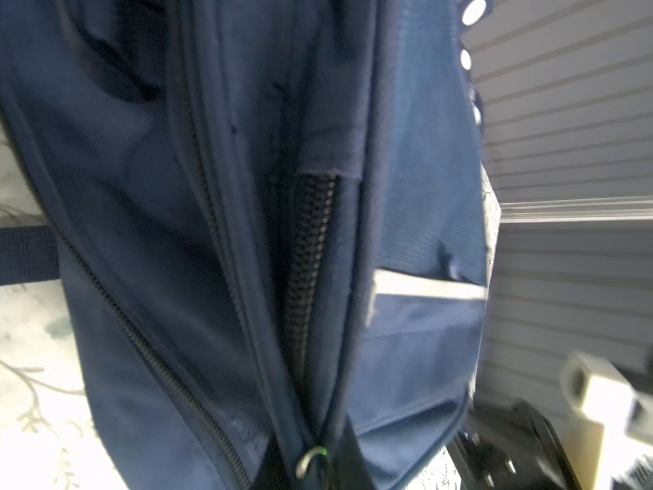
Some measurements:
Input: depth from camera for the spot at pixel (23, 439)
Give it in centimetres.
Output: 12.5 centimetres
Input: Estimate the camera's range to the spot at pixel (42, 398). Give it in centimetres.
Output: 12.9 centimetres
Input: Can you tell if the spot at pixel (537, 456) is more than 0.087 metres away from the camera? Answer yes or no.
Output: Yes
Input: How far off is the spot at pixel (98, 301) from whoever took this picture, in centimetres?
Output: 12.2 centimetres
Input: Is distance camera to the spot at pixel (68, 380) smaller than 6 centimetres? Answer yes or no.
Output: No
